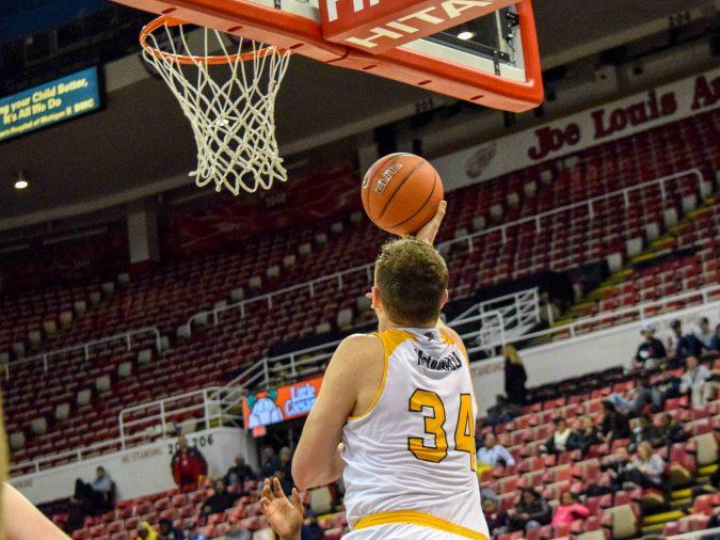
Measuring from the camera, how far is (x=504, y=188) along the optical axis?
2484 cm

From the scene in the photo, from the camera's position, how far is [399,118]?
85.4 ft

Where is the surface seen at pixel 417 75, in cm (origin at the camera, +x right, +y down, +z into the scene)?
(30, -102, 686)

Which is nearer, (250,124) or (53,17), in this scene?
(250,124)

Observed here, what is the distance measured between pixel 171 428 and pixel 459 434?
1842 cm

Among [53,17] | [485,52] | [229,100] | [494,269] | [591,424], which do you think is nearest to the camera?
[485,52]

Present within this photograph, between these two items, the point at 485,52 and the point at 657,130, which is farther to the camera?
the point at 657,130

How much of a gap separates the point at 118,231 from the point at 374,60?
934 inches

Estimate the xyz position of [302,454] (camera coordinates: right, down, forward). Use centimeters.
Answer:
(-14, 45, 322)

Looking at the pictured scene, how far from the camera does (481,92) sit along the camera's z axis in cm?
700

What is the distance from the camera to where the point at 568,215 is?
22253 mm

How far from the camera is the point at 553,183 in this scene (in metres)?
24.0

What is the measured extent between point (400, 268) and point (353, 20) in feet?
11.5

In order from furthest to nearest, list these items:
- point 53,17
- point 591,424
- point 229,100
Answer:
point 53,17, point 591,424, point 229,100

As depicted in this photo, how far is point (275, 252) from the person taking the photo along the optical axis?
26980 mm

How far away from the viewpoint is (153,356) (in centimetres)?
2491

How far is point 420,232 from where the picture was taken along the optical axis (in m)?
4.06

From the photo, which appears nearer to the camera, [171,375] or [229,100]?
[229,100]

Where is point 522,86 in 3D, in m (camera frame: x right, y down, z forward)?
(0.89, -1.00, 7.16)

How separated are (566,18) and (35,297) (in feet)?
45.3

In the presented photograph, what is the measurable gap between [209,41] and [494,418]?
7.11 metres

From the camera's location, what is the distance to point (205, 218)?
1134 inches

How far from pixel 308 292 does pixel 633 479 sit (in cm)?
1168
